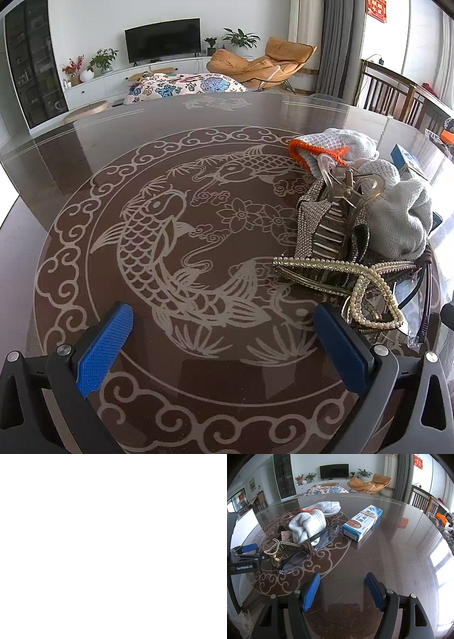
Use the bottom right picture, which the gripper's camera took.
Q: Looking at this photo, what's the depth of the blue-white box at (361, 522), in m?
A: 0.169m.
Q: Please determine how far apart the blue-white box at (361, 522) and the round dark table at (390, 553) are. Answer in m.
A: 0.084m.
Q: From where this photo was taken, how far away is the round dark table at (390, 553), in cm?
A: 14.8cm.
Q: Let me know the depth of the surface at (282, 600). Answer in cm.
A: 6.0cm.
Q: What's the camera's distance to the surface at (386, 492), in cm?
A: 178.6cm.
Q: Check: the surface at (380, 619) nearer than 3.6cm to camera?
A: No.
